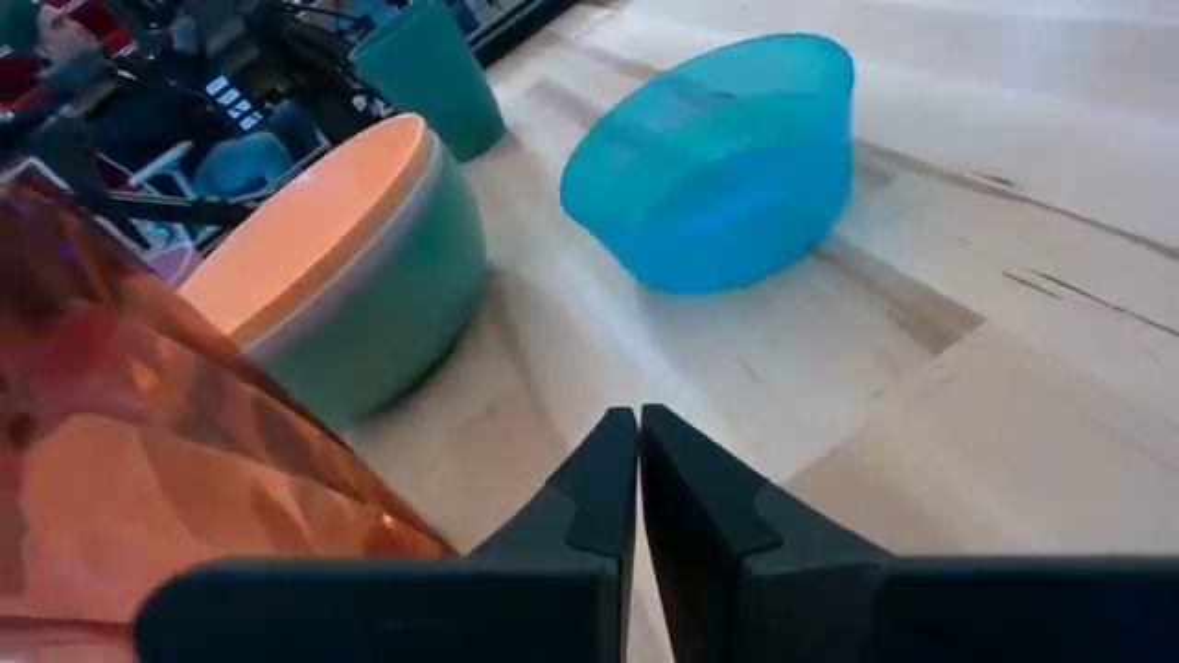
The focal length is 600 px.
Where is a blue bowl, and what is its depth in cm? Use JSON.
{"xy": [706, 181], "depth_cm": 27.8}
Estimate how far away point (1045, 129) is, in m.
0.20
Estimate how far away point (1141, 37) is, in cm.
20.8
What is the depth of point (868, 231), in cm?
21.1
